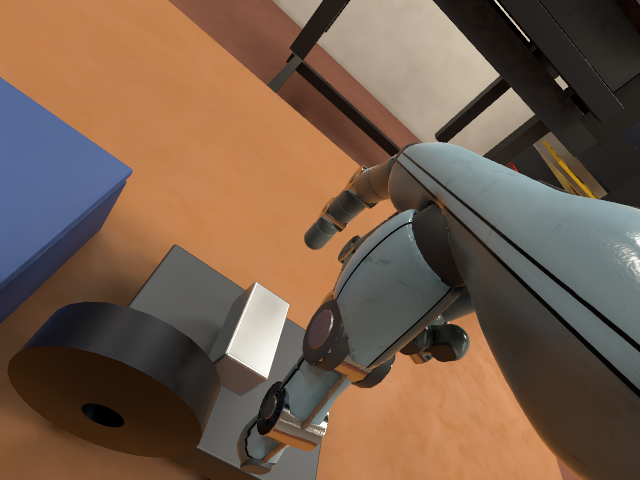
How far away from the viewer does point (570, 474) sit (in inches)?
92.78

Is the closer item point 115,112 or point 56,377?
point 56,377

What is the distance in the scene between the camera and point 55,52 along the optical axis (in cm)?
38.7

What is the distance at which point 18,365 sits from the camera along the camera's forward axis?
0.164 metres

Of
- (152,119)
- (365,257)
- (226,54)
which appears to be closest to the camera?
(365,257)

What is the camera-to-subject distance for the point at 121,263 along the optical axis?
301 millimetres

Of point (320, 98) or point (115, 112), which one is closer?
point (115, 112)

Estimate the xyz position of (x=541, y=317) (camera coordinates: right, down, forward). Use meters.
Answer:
(0.035, 0.012, 0.062)

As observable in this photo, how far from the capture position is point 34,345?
15.5 cm

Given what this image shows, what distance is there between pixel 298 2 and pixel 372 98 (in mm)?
1263

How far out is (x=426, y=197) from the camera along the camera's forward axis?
0.376 ft

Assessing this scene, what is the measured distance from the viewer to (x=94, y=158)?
25.2 cm

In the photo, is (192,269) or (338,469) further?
(338,469)

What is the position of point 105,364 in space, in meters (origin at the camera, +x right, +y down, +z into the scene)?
(-0.085, 0.049, 0.153)

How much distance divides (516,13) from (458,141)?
132.21 inches

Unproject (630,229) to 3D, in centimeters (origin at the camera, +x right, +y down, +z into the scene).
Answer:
(5.0, -0.2, 6.2)

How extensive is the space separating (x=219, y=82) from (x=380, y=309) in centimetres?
54.7

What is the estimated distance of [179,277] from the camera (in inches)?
10.77

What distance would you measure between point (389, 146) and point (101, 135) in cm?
290.4

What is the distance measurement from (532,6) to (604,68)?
486 millimetres

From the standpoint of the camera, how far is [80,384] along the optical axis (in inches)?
6.39

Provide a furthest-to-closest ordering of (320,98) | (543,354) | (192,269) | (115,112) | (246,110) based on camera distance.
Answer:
(320,98) → (246,110) → (115,112) → (192,269) → (543,354)

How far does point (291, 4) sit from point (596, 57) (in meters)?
3.349
